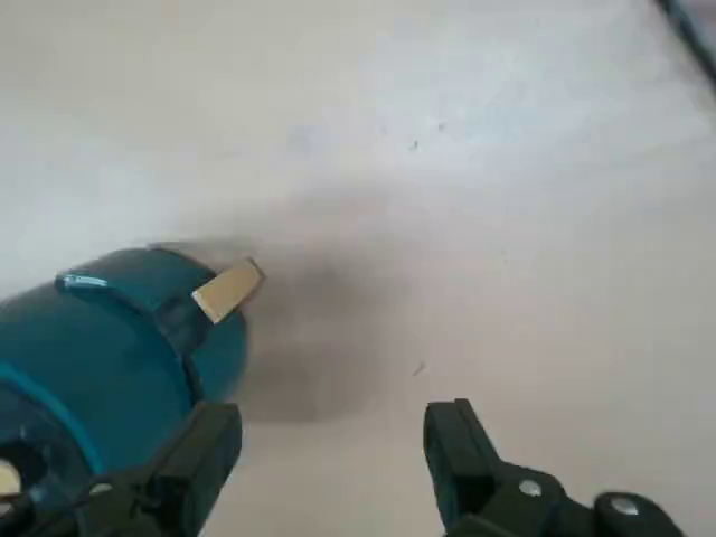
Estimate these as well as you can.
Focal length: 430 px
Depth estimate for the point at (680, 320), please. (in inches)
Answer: 20.2 in
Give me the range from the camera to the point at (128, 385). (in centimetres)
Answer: 33.7 cm
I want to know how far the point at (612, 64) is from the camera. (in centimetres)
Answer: 44.9 cm
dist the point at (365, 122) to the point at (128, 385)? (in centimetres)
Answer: 34.4 cm
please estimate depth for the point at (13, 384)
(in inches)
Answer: 10.9 in
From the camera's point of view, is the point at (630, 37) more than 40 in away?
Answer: nope
